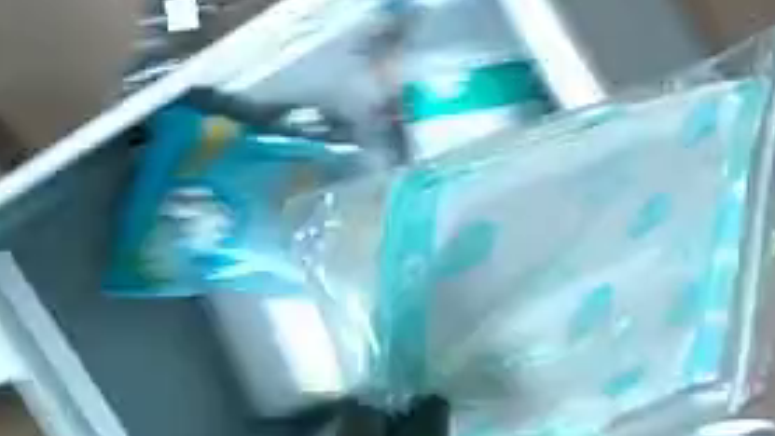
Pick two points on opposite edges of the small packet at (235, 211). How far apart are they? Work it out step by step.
Physical size ≈ 6.6 cm
Edges: (216, 289), (256, 131)
Size in the image = √((256 − 216)² + (289 − 131)²) = 163 px
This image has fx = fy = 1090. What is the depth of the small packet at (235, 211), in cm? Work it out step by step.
Depth = focal length × physical size / size in the image = 1090 × 6.6 / 163 = 44.1 cm
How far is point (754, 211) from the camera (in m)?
0.166
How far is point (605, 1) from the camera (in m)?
0.328
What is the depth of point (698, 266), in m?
0.163
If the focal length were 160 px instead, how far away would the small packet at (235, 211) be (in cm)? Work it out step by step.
Depth = focal length × physical size / size in the image = 160 × 6.6 / 163 = 6.5 cm
